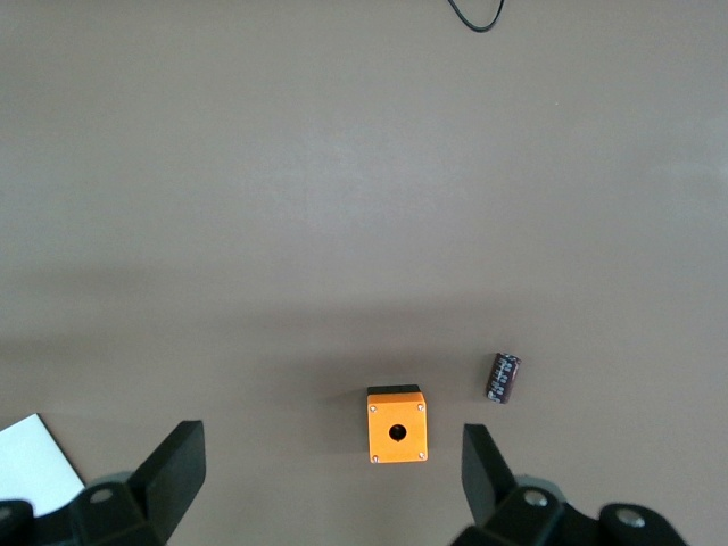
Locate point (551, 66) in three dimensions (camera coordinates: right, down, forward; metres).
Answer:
(0.239, -0.270, 0.566)

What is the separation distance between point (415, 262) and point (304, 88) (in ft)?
0.879

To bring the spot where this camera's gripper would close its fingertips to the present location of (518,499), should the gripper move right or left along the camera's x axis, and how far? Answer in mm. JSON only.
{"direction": "right", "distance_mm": 47}

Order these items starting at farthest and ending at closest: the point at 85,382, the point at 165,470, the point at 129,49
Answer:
the point at 85,382
the point at 129,49
the point at 165,470

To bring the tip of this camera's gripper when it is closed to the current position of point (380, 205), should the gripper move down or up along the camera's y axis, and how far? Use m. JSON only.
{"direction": "up", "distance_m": 0.151}

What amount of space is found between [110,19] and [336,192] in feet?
1.174

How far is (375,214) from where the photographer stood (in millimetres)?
582

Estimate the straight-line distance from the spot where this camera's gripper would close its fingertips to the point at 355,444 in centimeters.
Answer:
48.2

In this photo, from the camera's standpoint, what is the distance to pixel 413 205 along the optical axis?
0.582 meters

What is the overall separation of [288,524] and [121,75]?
649 millimetres

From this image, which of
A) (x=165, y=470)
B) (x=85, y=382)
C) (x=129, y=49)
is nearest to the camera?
(x=165, y=470)

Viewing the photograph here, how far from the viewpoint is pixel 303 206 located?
579 mm

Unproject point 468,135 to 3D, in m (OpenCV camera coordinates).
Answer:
(0.132, -0.181, 0.574)

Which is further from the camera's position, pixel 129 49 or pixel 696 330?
pixel 696 330

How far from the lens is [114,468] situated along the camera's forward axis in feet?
2.003

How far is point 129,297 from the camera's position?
1.927 feet

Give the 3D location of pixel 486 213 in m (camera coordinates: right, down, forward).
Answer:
(0.158, -0.082, 0.584)

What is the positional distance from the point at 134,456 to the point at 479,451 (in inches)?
24.95

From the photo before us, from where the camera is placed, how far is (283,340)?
0.596 metres

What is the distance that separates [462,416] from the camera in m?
0.611

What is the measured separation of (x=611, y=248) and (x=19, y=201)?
0.789 meters

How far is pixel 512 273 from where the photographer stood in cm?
59.2

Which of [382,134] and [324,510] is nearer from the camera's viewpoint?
[382,134]

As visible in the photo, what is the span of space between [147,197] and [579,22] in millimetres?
605

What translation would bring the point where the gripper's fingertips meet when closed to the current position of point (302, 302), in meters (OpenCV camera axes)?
(-0.076, -0.023, 0.428)

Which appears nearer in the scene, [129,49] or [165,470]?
[165,470]

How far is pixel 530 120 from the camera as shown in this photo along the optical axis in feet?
1.879
